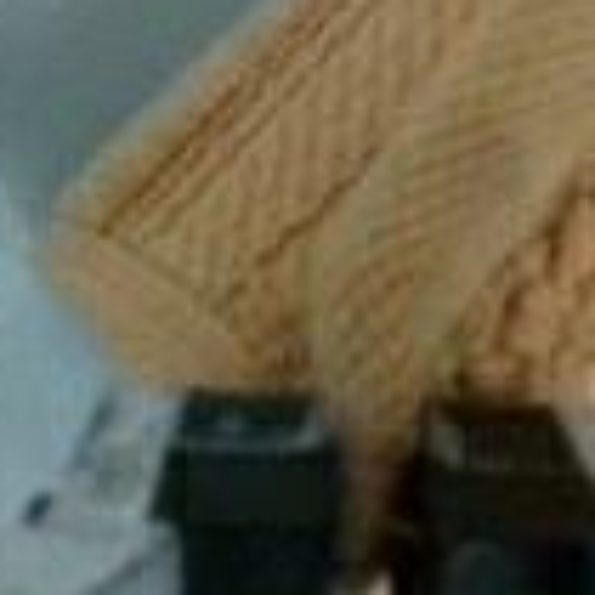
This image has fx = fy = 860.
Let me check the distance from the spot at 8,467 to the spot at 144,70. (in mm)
They're about 90 millimetres apart.

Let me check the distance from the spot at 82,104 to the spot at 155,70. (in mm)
They're about 13 millimetres apart.

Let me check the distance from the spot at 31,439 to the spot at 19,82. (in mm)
They're about 76 millimetres apart.

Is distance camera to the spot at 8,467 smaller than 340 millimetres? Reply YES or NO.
YES

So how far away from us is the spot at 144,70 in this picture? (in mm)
Looks like 140 millimetres.

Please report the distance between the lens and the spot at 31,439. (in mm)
Roughly 179 millimetres from the viewpoint.

